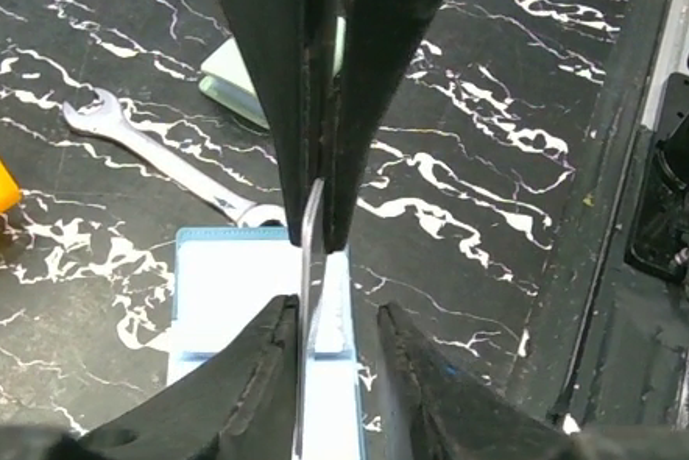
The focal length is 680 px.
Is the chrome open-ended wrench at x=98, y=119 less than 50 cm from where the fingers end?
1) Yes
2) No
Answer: 1
